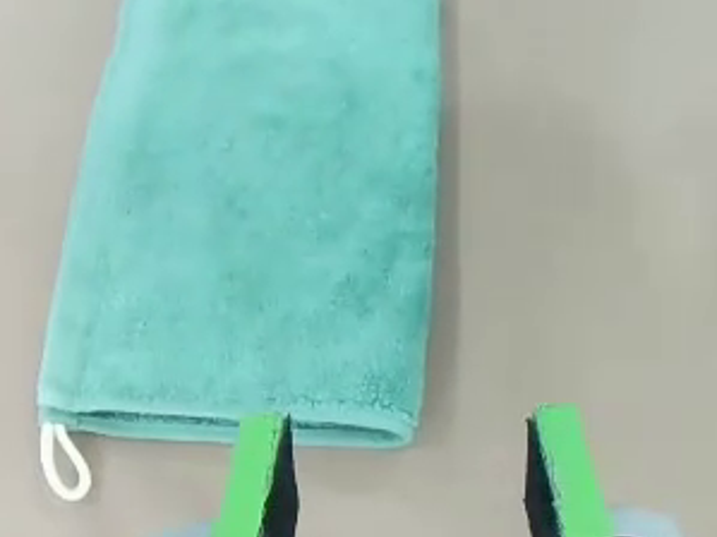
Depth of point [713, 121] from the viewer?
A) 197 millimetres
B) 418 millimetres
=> B
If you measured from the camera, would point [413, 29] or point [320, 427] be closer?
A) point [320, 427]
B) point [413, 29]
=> A
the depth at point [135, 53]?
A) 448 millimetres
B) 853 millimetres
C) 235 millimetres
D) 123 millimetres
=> A
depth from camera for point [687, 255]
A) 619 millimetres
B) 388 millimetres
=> B
